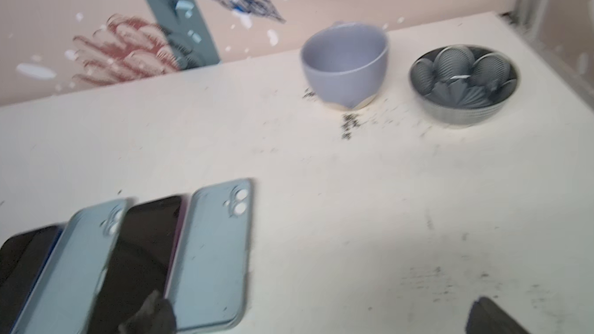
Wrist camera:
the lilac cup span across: 113 millimeters
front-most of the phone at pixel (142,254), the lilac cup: the phone
